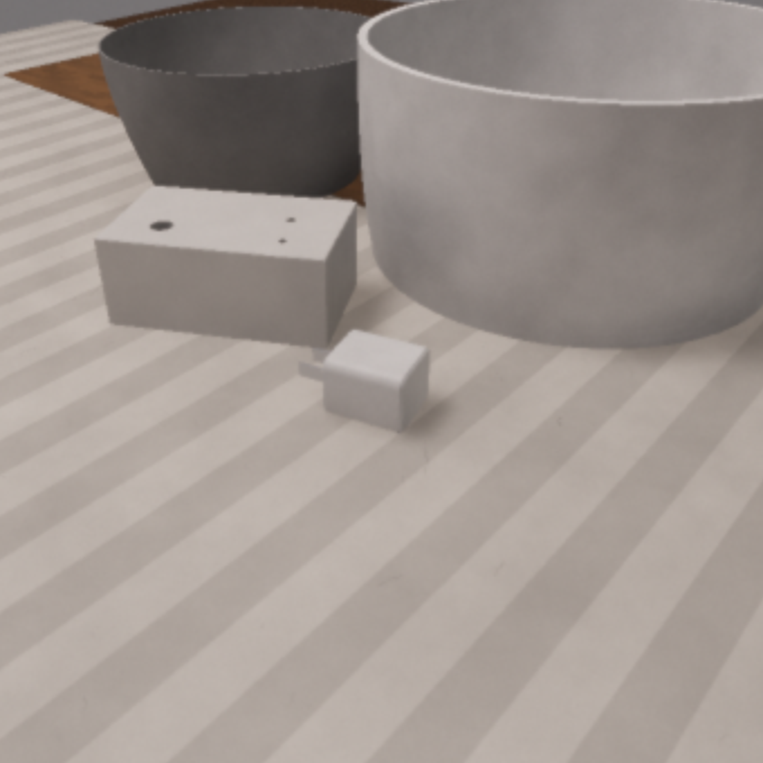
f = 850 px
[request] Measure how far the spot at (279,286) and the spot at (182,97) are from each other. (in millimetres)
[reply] 163
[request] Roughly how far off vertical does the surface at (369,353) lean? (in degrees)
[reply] 90
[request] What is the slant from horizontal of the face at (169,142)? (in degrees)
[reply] 76
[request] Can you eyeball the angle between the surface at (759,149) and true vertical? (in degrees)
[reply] 1
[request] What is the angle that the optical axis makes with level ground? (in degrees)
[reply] 35
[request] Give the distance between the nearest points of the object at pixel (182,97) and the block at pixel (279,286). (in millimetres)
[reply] 64
